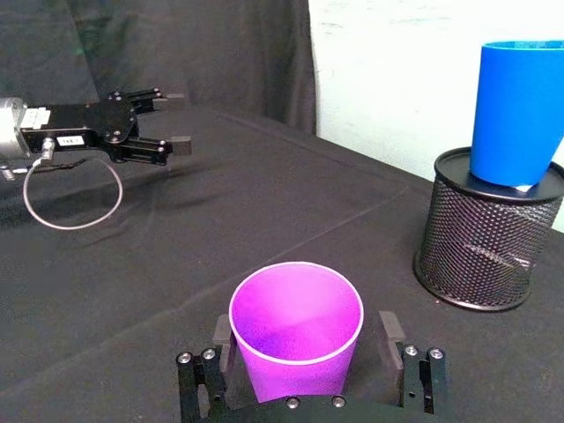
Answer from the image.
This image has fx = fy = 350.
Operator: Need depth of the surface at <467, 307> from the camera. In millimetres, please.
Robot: It's about 256 millimetres away.
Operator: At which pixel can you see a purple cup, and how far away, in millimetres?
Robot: <294, 330>, 215 millimetres
